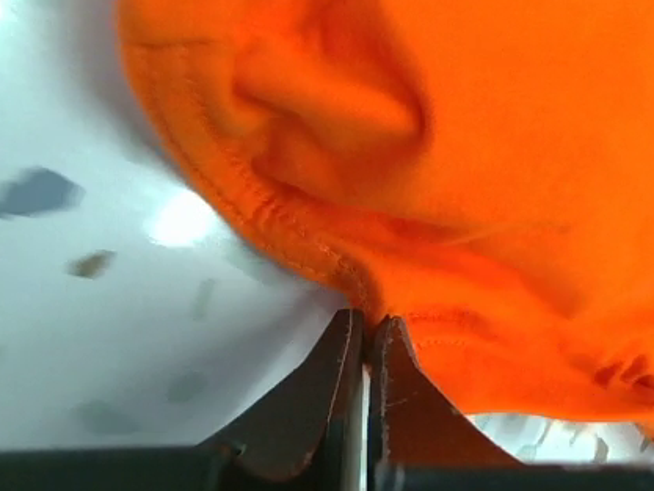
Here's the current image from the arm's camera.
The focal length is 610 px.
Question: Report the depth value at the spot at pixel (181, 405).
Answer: 6.0 inches

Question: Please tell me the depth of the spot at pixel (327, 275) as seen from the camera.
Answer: 6.3 inches

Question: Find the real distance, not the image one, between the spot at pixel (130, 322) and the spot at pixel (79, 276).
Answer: 0.6 inches

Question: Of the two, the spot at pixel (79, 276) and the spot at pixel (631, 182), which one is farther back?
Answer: the spot at pixel (631, 182)

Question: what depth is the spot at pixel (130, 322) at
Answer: 5.6 inches

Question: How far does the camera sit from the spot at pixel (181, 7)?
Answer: 5.0 inches

